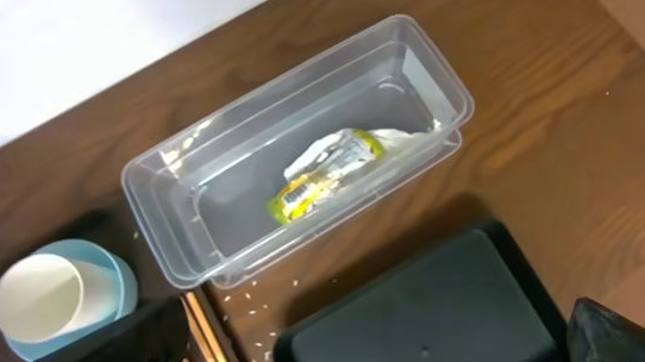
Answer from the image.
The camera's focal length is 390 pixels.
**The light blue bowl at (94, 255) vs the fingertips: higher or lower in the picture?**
Higher

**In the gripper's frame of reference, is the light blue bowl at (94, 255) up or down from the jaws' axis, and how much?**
Down by 152 millimetres

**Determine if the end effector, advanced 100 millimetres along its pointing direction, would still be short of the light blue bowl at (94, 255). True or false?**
True

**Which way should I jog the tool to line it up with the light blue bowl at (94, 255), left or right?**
Left

